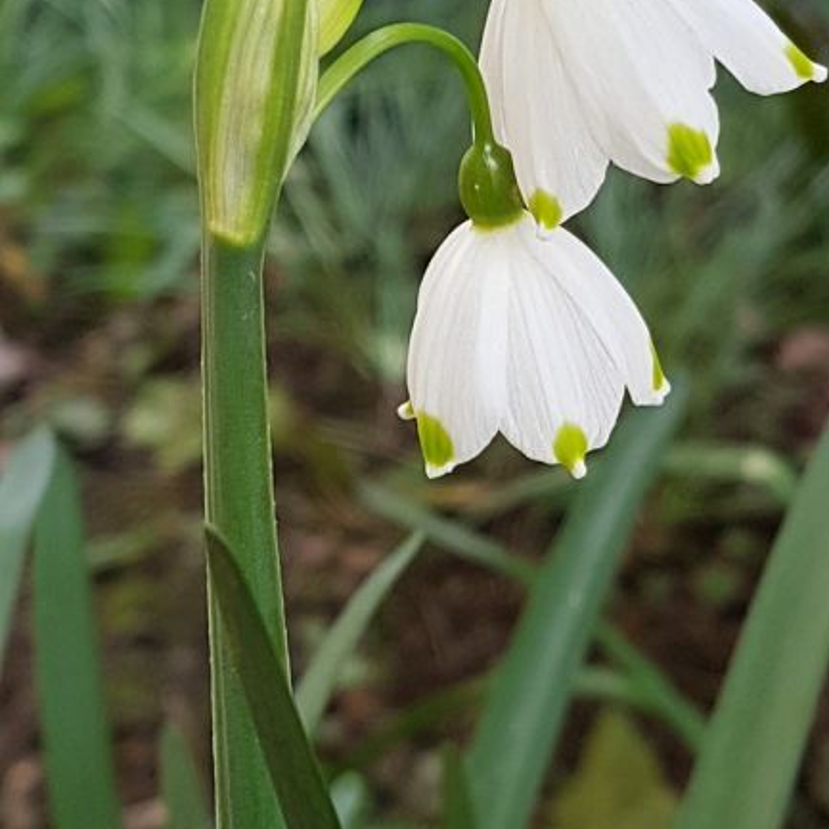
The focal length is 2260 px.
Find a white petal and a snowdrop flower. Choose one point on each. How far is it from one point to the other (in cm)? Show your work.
White petal: at (537, 94), depth ~ 14.7 cm
Snowdrop flower: at (617, 56), depth ~ 14.4 cm
Gap in the image plane ~ 0.5 cm
Depth gap = 14.7 - 14.4 = 0.3 cm
Straight-line distance = sqrt(gap in the image plane**2 + depth gap**2) = sqrt(0.5**2 + 0.3**2) = 0.6 cm
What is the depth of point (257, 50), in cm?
14.1
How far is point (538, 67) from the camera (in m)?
0.146
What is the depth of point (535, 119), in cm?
14.7
